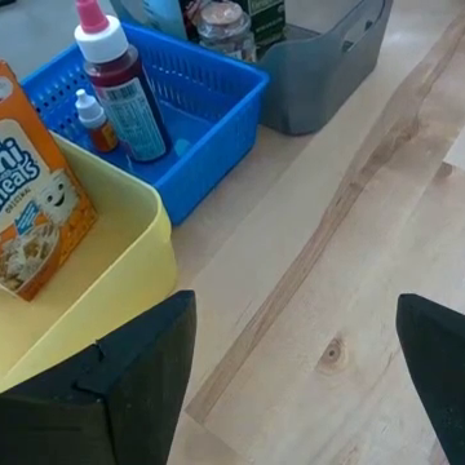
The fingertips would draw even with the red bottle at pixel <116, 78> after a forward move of 6.7 inches.
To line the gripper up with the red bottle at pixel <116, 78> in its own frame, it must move 2.3 inches up.
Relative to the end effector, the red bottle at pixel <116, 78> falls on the left.
